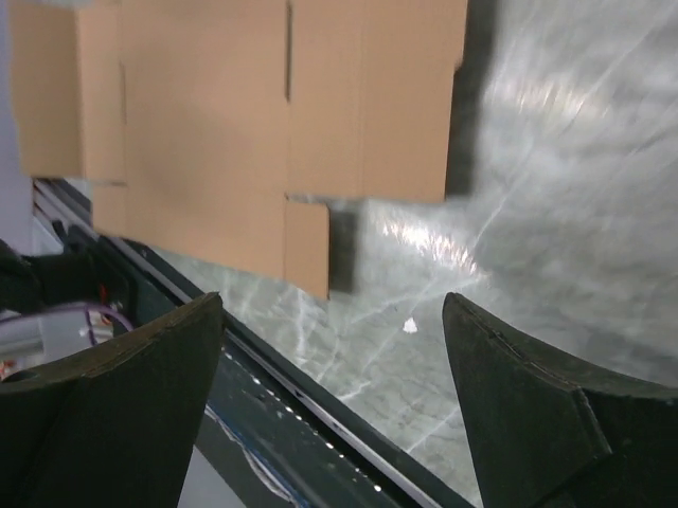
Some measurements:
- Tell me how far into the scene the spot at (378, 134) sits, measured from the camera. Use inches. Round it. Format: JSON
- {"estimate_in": 9}
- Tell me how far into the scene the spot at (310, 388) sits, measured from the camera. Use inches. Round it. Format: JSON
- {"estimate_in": 11}
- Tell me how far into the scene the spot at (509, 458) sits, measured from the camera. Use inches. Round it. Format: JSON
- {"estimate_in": 3}
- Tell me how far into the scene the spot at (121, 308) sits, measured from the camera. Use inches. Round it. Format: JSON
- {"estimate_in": 18}
